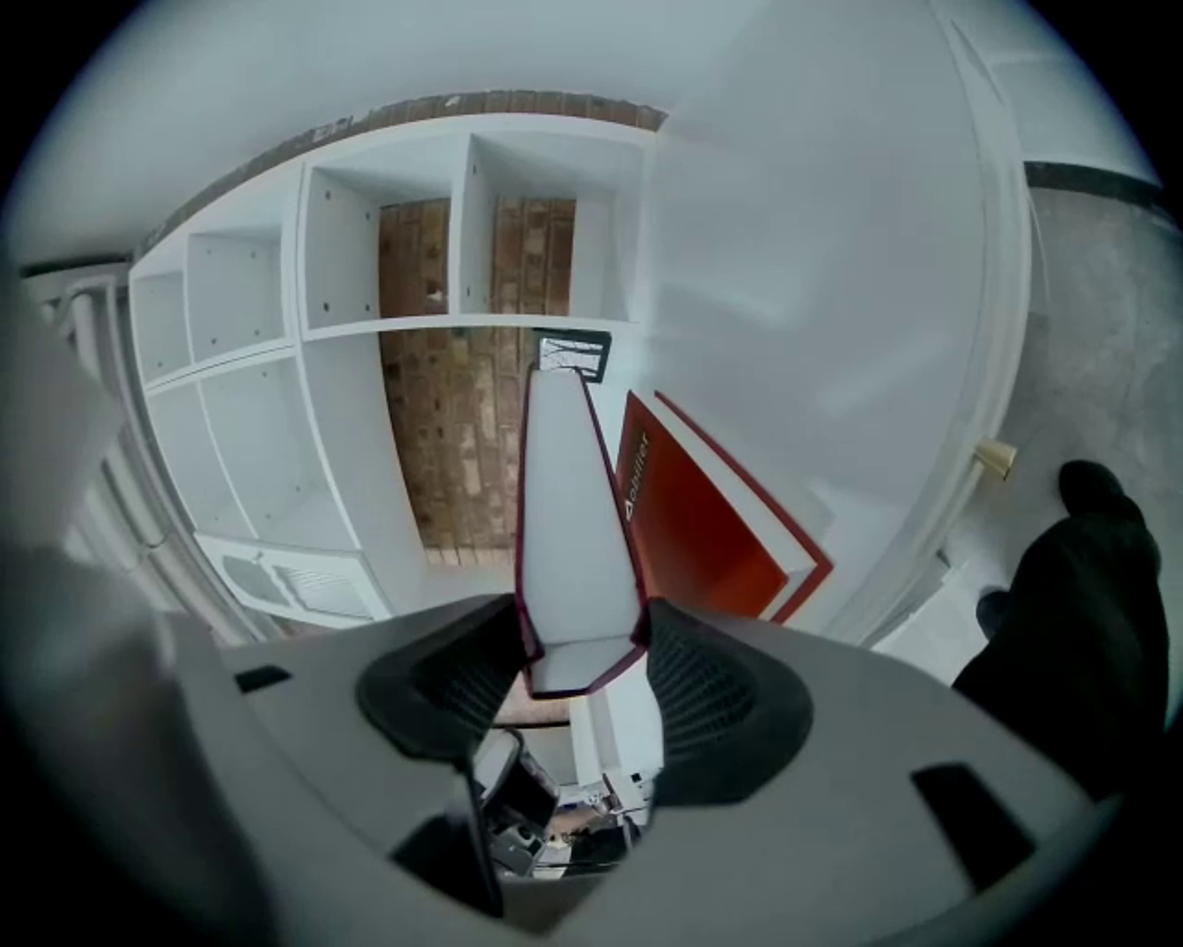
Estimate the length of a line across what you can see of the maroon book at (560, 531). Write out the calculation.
Physical size ≈ 4.3 cm
Edge pixels: (516, 536), (625, 525)
Size in the image = √((625 - 516)² + (536 - 525)²) = 110 px
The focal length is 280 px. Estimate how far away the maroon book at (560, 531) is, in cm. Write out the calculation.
Distance = focal length · physical size / size in the image = 280 · 4.3 / 110 = 10.9 cm
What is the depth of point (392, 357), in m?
0.583
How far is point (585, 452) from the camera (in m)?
0.130
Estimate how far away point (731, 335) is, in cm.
17.7
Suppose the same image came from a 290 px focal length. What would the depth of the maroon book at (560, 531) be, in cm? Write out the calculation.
Distance = focal length · physical size / size in the image = 290 · 4.3 / 110 = 11.3 cm
